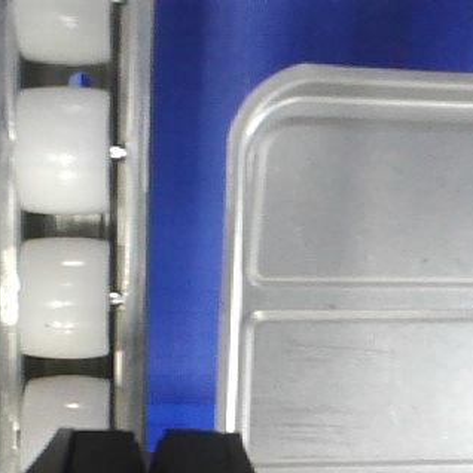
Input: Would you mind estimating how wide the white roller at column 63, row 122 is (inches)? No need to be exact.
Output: 1 in
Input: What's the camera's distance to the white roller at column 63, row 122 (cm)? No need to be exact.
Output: 18 cm
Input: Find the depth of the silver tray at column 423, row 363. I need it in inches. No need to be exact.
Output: 7 in
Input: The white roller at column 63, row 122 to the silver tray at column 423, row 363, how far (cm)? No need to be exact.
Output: 11 cm
